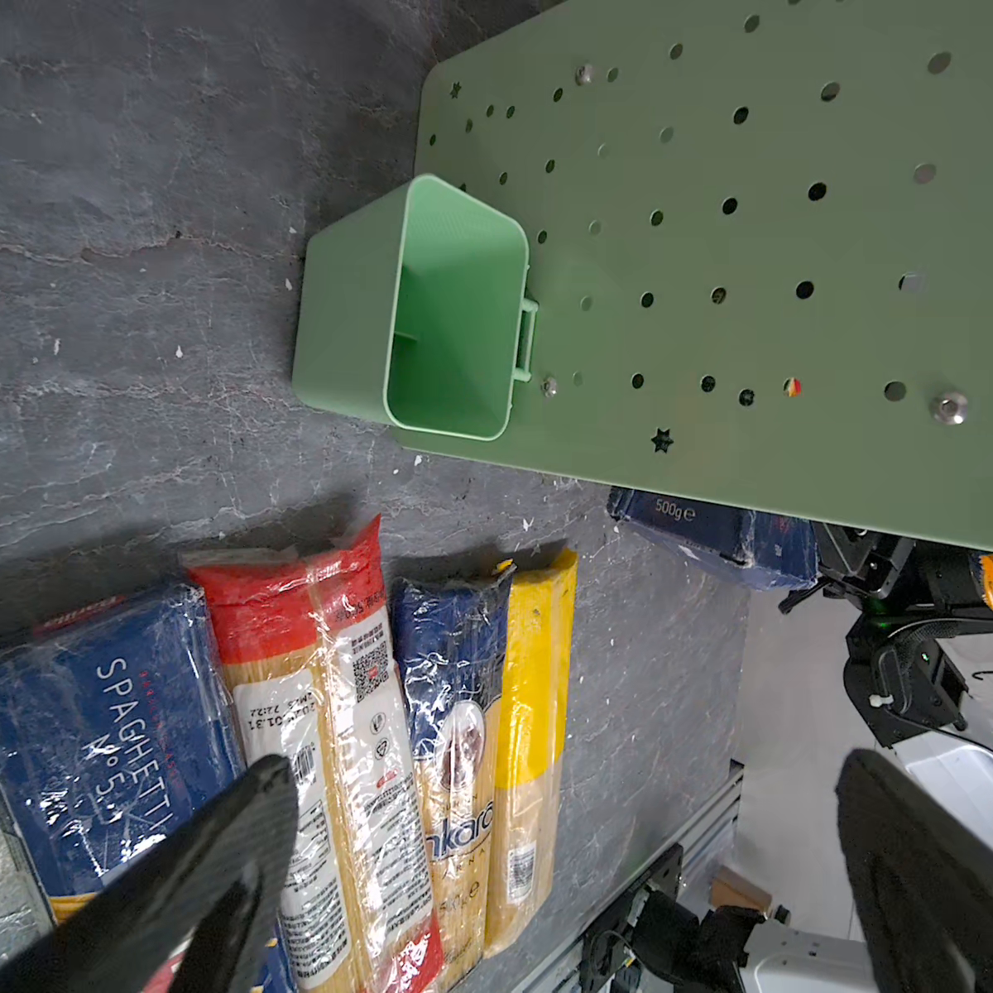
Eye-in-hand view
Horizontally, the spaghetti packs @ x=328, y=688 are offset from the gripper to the left.
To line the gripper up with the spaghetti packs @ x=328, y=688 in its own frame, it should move 0.119 m to the left and 0.127 m down.
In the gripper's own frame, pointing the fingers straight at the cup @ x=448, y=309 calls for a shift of 0.057 m to the left and 0.032 m up.
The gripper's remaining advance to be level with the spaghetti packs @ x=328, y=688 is 0.143 m.
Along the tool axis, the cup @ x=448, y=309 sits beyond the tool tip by 0.216 m.
